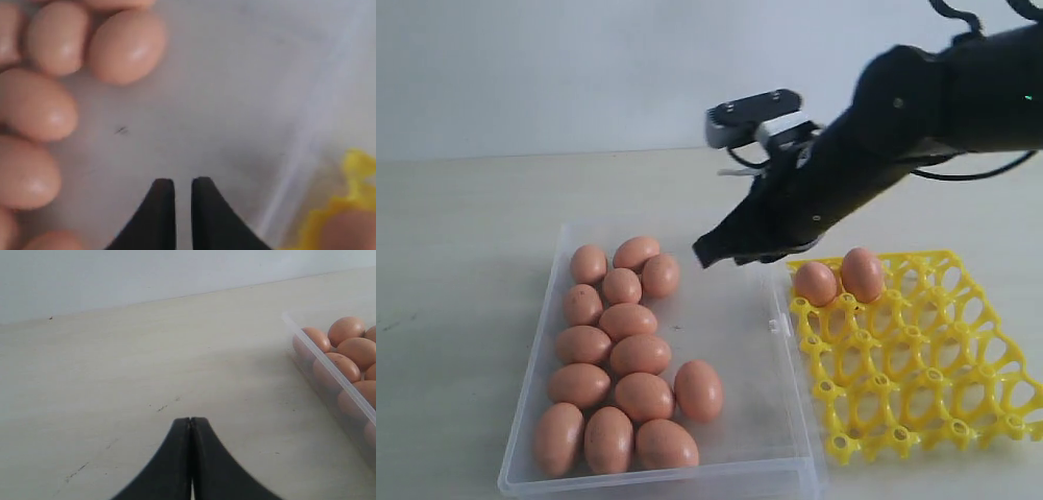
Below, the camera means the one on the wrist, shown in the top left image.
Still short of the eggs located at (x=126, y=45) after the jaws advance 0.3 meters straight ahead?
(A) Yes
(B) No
B
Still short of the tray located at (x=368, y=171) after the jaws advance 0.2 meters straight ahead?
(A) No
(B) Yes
A
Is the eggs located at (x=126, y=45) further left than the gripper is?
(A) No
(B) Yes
B
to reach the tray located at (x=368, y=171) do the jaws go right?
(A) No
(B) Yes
B
